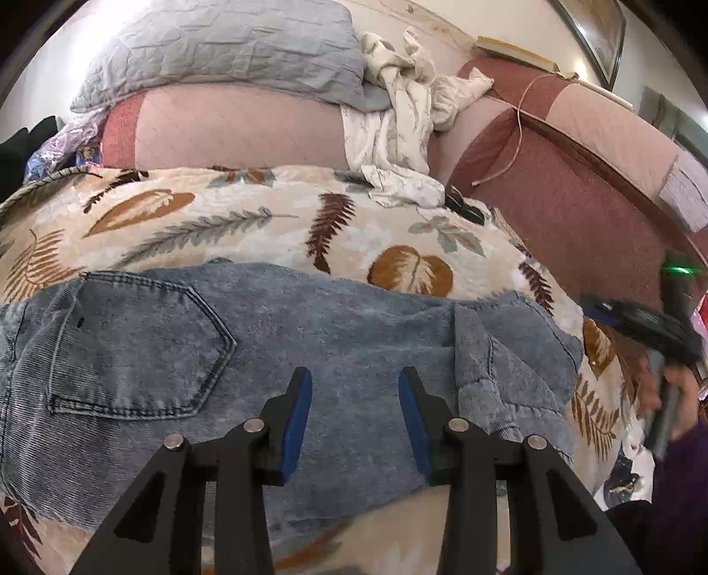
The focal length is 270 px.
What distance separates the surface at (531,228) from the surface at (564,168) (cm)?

Best guess: 20.1cm.

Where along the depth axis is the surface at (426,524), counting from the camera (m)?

Its depth is about 0.133m.

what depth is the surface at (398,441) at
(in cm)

Roughly 16.4cm.

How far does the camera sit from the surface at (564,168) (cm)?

Roughly 47.0cm from the viewpoint.

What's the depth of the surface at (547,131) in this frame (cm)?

Estimated at 46.4cm.

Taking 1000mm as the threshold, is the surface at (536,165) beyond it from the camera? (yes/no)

no

